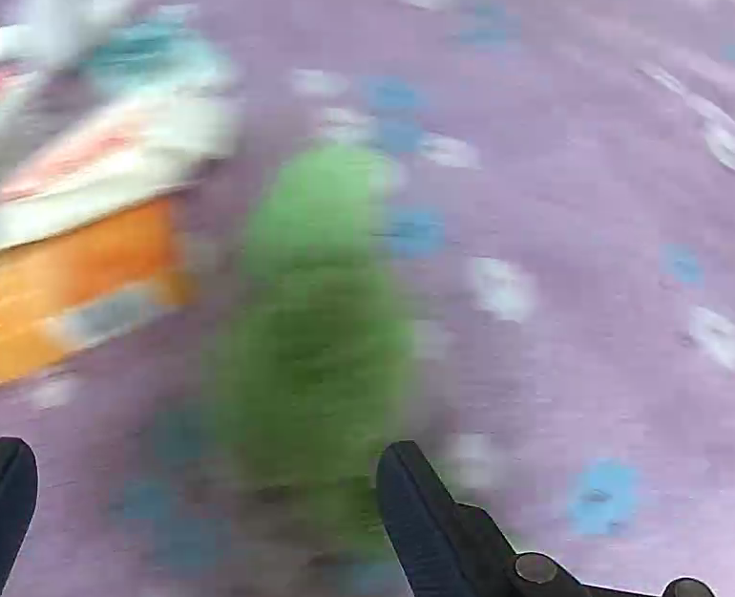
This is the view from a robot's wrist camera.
nearest pick (the point at (x=692, y=431), the point at (x=478, y=67)): The point at (x=692, y=431)
distance camera to the point at (x=607, y=18): 30 cm
the point at (x=47, y=366) depth estimate: 22 cm
3D dist the point at (x=197, y=416) to the point at (x=478, y=67): 22 cm
distance from camera to the point at (x=615, y=425): 20 cm
d(the point at (x=47, y=366), the point at (x=615, y=425)): 23 cm
depth of the point at (x=197, y=416): 21 cm
3D distance between the point at (x=607, y=18) and the point at (x=692, y=431): 23 cm
